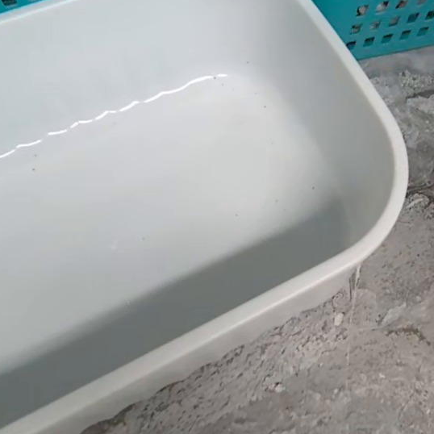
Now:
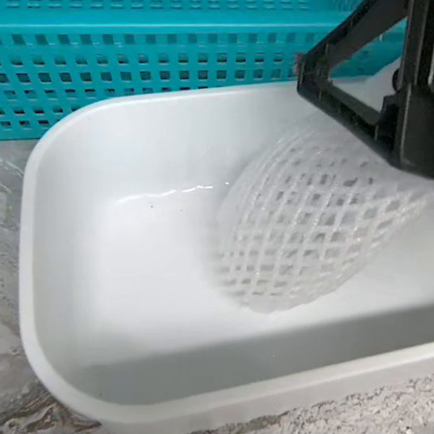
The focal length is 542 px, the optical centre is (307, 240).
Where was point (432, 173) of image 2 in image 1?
moved
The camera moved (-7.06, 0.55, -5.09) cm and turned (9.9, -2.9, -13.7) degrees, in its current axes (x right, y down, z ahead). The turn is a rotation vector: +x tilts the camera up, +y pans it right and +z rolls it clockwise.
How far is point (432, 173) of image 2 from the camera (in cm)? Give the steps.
Same point in image 1: it moved, so can't triangulate
Estimated depth ≈ 17.7 cm
